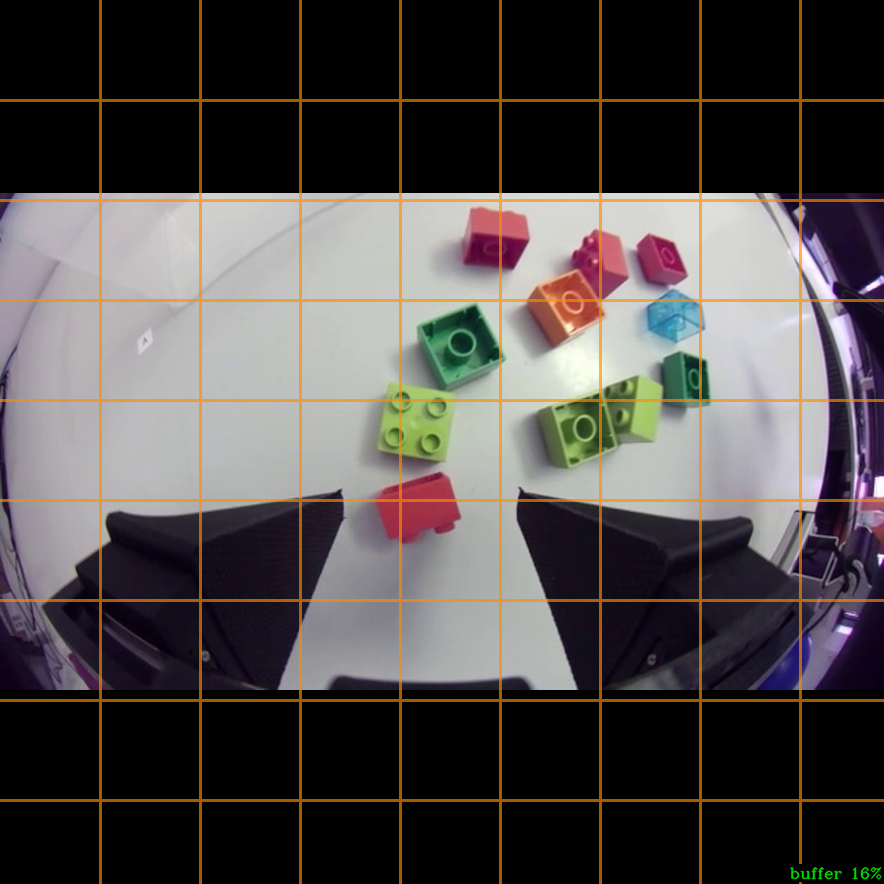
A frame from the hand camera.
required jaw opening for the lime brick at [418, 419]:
31 mm
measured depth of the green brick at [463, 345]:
152 mm
